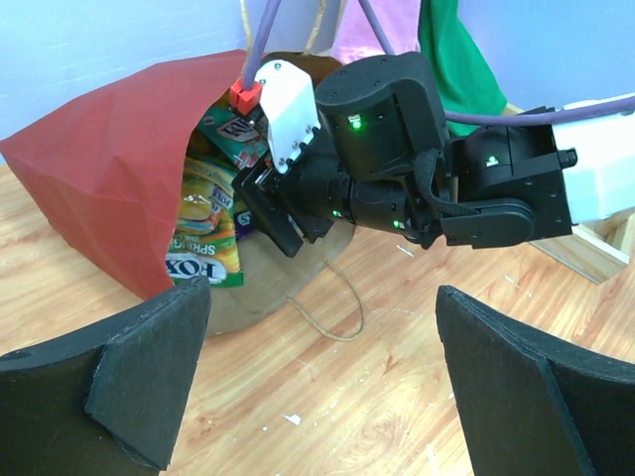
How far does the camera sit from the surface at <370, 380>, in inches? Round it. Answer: 16 in
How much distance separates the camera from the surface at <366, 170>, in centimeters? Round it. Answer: 25 cm
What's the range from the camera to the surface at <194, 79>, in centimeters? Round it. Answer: 27 cm
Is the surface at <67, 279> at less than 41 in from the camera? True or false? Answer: true
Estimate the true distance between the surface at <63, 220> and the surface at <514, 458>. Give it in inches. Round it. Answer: 17 in
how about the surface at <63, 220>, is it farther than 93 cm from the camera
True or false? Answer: false
